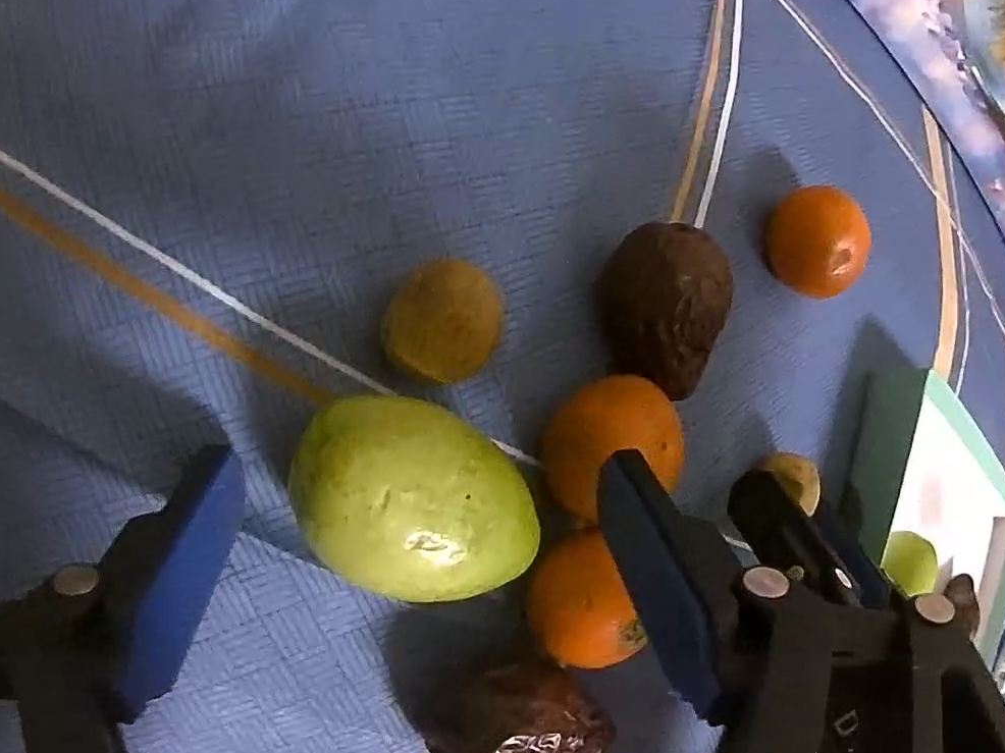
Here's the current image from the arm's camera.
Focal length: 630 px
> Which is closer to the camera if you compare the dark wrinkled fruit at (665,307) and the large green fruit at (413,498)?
The large green fruit
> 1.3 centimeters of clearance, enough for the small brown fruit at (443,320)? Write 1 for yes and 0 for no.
0
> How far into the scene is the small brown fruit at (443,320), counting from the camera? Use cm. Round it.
12 centimeters
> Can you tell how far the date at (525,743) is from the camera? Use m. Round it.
0.10 meters
